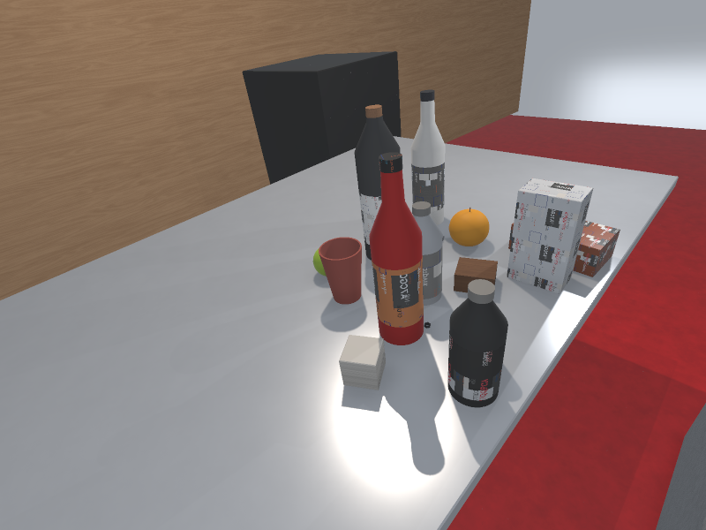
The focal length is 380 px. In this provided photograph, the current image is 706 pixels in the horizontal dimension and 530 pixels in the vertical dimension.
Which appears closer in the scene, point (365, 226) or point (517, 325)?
point (517, 325)

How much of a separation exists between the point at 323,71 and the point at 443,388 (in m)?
1.328

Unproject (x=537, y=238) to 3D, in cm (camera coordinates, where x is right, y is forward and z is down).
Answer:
(31.7, 65.5, -4.6)

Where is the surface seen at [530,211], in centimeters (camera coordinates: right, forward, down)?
(29.8, 64.0, -9.0)

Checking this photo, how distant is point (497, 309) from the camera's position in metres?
0.453

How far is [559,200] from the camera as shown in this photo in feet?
1.972

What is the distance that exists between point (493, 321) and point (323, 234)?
0.589m

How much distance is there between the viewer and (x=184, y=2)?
2.262 metres

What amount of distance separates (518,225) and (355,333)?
341mm

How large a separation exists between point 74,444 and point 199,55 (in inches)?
99.23

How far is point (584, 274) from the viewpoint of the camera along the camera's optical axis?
0.715 meters

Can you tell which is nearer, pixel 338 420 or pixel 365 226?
pixel 338 420

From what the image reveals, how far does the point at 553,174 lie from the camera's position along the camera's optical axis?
1.102 metres

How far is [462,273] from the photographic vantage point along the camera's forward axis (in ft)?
2.296

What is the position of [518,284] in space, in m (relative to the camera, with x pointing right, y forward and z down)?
(0.309, 0.714, 0.037)

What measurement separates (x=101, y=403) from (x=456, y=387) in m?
0.541

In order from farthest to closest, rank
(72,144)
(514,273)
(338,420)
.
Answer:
(72,144) > (514,273) > (338,420)

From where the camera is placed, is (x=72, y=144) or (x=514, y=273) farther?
(x=72, y=144)

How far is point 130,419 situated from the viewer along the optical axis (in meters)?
0.564

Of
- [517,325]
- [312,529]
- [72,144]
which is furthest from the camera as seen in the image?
[72,144]

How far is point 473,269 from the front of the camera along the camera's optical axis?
0.705m

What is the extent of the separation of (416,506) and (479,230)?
1.760ft

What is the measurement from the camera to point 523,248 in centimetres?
68.3
